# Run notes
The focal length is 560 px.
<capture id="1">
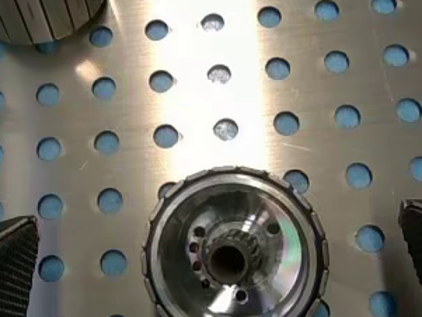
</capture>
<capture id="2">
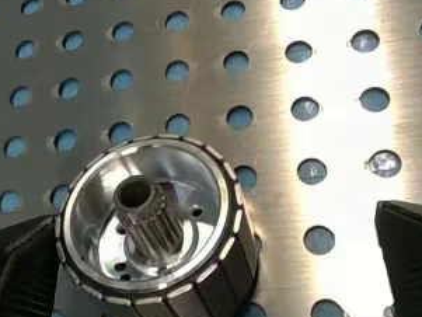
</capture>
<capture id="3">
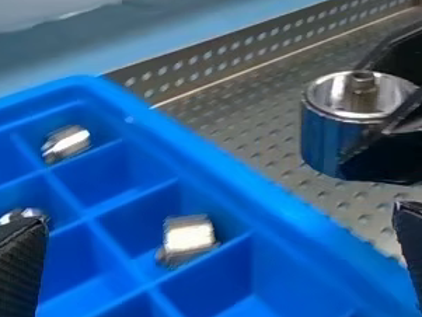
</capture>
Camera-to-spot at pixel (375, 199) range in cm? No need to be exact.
31cm
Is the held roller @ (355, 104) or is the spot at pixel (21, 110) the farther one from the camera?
The spot at pixel (21, 110)
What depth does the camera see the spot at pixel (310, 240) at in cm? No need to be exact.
21cm
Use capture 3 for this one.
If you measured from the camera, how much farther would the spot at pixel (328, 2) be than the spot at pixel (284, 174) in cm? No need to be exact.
19cm
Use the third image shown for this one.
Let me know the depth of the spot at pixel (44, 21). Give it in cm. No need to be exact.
65cm
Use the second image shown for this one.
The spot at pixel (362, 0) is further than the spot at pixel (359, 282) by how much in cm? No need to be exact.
3cm
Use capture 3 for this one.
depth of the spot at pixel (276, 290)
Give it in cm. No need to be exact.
23cm
